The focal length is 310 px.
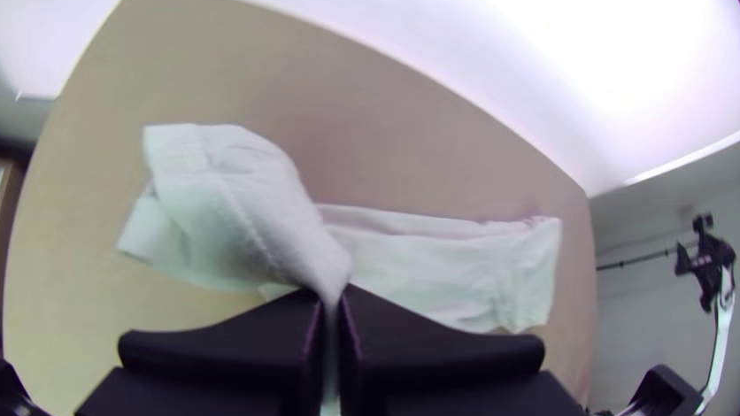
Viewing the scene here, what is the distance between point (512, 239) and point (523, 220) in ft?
0.362

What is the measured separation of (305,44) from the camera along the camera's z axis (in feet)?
1.096

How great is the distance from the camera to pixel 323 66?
0.340 metres

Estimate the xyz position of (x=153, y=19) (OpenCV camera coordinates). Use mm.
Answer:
(-233, -216, 228)

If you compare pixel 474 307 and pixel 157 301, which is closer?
pixel 157 301

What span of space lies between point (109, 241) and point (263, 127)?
6.99 inches

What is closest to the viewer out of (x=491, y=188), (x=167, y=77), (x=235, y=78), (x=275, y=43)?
(x=167, y=77)

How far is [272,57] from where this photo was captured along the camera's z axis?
30.2 cm

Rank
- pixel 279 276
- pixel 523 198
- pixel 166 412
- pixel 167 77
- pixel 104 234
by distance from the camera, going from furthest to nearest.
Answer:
pixel 523 198 > pixel 167 77 > pixel 104 234 > pixel 279 276 > pixel 166 412

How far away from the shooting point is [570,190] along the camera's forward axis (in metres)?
0.745

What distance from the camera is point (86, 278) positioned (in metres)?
0.155

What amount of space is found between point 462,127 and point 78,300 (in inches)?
20.99

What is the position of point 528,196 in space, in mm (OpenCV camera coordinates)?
(319, -23, 554)

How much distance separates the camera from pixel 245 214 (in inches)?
4.02

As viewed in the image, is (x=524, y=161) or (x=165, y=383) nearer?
(x=165, y=383)

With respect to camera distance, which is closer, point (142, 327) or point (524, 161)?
point (142, 327)

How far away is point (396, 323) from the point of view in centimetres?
6.3

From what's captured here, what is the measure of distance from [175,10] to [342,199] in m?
0.300

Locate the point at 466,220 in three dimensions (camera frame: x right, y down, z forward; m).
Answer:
(0.134, 0.017, 0.408)

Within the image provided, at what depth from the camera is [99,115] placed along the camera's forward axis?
0.604 ft

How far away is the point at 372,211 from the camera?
319 millimetres

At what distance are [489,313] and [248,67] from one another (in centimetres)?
42.2

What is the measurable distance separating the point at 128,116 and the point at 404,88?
13.81 inches
